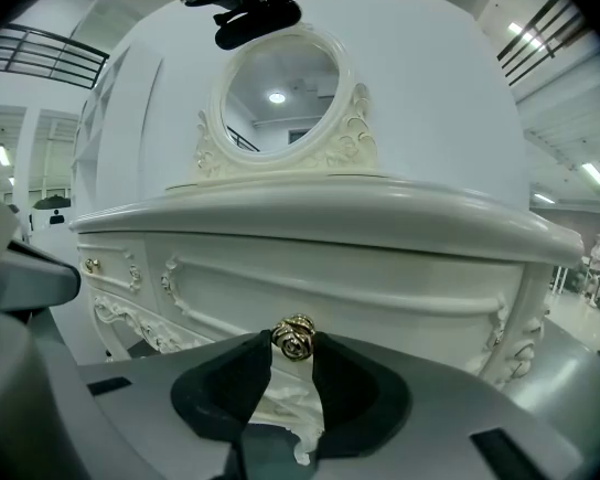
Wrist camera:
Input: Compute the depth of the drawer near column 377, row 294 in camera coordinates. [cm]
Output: 8.6 centimetres.
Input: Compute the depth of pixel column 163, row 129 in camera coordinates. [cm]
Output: 59.2 centimetres.
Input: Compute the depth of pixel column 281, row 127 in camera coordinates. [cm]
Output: 51.9 centimetres.
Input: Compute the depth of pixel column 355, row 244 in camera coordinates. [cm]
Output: 8.5 centimetres.
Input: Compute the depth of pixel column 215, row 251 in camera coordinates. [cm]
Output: 12.1 centimetres.
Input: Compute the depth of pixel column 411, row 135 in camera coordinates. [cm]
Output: 41.4 centimetres.
